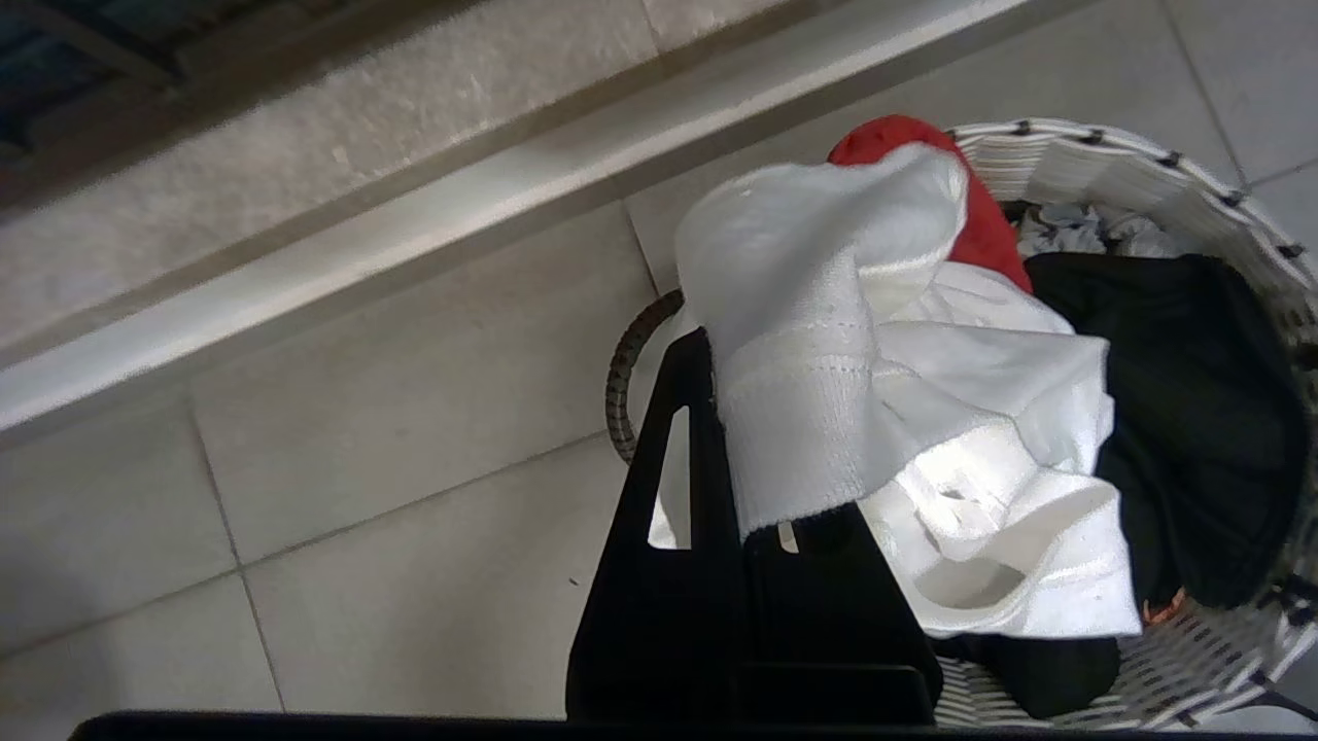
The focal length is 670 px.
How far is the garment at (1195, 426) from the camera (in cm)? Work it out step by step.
Actual size ≈ 20.5 cm
Edges: (1139, 258), (1252, 597)
Size in the image = sqrt((1252 - 1139)^2 + (597 - 258)^2) = 357 px
Depth = focal length * actual size / size in the image = 670 * 20.5 / 357 = 38.5 cm
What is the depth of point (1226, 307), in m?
0.373
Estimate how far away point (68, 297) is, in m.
0.538
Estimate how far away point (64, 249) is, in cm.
53.5
